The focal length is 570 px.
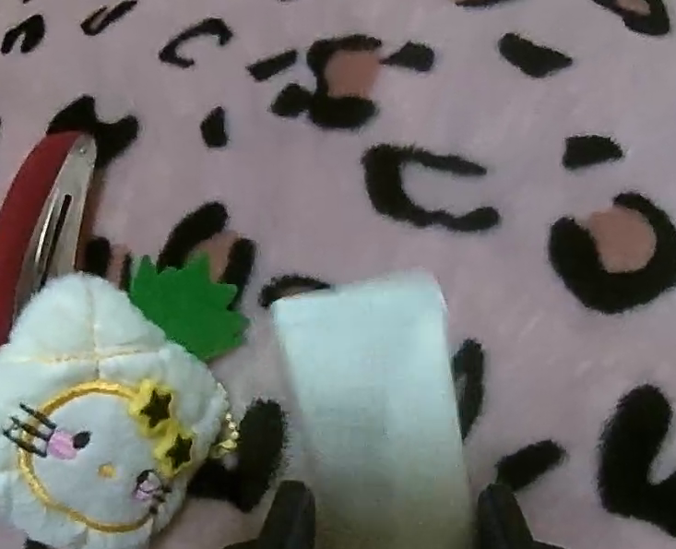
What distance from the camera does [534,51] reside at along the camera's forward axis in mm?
162

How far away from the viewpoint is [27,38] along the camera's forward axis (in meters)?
0.208

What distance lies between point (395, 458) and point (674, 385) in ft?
0.262

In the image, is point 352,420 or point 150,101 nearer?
point 352,420

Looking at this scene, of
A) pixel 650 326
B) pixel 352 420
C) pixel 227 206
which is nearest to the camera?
pixel 352 420

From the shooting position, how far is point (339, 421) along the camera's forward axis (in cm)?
10.7

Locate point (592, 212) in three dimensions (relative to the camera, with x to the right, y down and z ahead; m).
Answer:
(0.069, -0.018, 0.144)

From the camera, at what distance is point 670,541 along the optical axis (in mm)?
115

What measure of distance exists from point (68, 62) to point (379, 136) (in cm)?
13.1

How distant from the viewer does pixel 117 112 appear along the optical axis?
181 mm

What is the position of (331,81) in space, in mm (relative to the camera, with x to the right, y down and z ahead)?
(-3, -60, 170)

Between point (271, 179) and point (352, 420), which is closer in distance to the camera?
point (352, 420)

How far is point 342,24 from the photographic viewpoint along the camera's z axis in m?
0.176

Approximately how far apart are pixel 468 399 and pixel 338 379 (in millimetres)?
45

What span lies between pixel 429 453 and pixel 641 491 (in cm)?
6.4

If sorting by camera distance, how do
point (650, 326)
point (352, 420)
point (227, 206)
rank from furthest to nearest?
point (227, 206) > point (650, 326) > point (352, 420)

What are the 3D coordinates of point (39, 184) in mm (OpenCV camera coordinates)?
(-85, -28, 145)

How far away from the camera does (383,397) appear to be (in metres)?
0.106

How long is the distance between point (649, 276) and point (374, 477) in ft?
0.301

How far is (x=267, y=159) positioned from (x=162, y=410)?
0.078 m

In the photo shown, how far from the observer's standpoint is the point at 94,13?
0.202 metres

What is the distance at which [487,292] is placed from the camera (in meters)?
0.144

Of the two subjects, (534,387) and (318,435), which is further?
(534,387)
